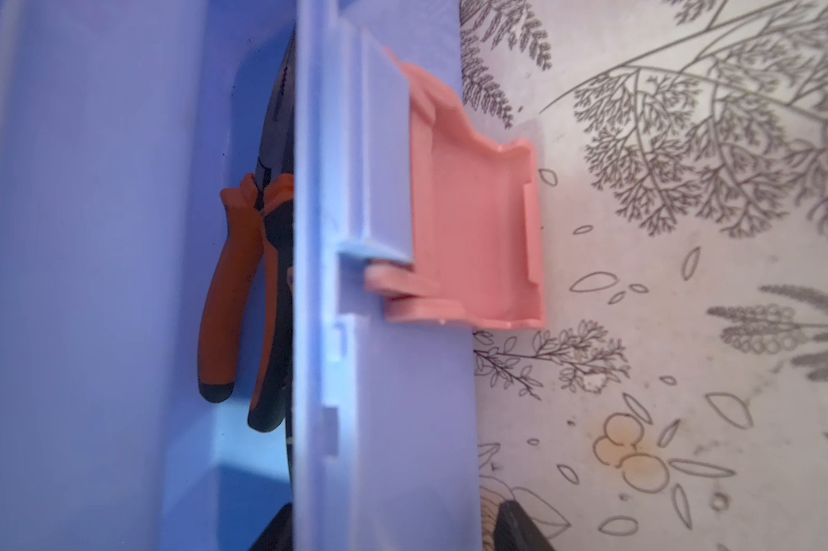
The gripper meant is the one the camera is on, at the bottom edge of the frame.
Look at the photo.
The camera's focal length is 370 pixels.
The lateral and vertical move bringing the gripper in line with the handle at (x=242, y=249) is 59 millimeters to the left and 44 millimeters up.
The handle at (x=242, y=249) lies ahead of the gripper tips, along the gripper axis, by 76 millimeters.
